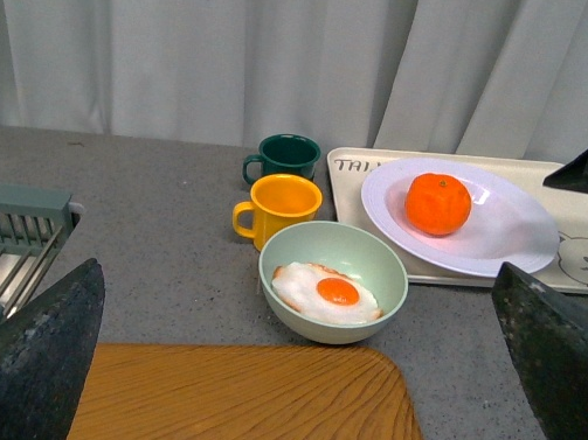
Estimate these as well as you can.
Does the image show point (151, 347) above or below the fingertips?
Below.
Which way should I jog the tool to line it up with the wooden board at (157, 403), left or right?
Left.
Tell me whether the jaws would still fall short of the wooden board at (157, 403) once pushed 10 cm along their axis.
Yes.
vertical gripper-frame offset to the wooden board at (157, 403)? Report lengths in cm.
Down by 24.4 cm.
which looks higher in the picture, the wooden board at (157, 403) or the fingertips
The fingertips.
